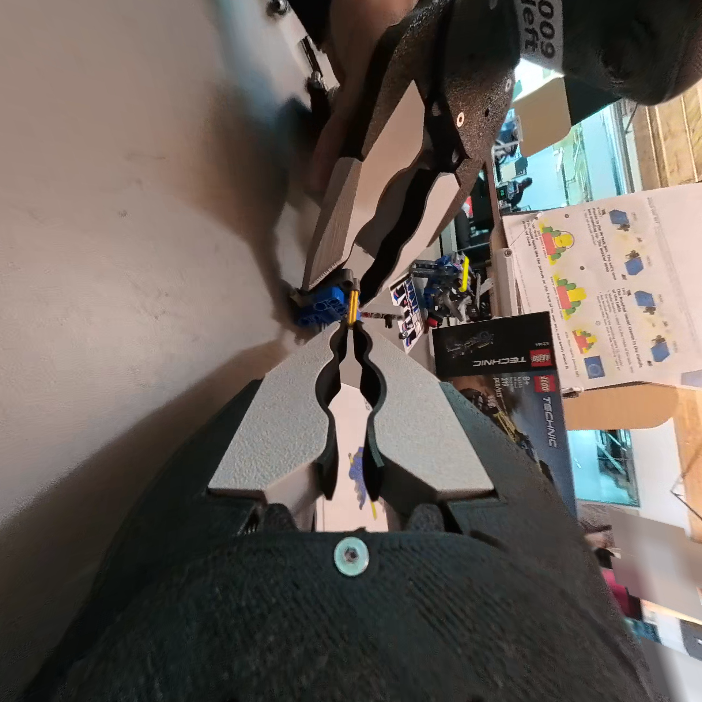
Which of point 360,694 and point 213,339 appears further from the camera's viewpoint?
point 213,339

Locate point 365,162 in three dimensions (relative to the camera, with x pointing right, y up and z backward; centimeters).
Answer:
(0.6, 8.4, -13.1)

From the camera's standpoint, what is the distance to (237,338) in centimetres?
13.7

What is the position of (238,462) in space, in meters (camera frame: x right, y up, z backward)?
(-0.026, -0.026, -0.069)

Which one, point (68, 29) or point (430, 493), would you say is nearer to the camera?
point (430, 493)

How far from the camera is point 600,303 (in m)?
0.442

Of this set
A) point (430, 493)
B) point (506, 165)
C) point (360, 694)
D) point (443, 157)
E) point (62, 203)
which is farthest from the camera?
point (506, 165)

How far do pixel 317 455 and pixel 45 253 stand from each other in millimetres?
96

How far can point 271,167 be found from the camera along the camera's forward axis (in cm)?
16.9

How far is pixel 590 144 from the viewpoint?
4.757 m

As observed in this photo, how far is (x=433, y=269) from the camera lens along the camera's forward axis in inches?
14.07

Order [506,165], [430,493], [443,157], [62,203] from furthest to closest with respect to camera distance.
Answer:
[506,165]
[443,157]
[62,203]
[430,493]

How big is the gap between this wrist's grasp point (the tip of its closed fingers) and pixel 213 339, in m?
0.065

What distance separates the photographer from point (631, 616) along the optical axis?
3.369 m

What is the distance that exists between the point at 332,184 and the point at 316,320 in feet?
0.227

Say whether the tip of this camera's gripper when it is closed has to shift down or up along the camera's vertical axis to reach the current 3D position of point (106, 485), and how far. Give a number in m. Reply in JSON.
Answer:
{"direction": "down", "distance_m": 0.055}

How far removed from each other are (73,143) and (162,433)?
9.7cm

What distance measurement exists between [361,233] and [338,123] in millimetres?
67

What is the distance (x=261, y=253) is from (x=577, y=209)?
20.91 inches

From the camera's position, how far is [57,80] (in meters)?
0.090

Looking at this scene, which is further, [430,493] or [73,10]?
[73,10]

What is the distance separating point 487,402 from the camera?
0.373 meters

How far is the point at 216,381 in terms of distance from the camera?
4.93 inches

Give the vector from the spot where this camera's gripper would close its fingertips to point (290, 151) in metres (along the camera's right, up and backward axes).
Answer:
(-0.038, 0.111, -0.033)

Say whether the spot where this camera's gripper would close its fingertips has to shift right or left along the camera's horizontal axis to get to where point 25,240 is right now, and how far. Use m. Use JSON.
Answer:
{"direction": "left", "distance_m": 0.089}

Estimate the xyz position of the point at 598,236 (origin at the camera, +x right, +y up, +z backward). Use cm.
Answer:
(38.1, 17.6, -45.3)

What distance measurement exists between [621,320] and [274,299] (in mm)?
522
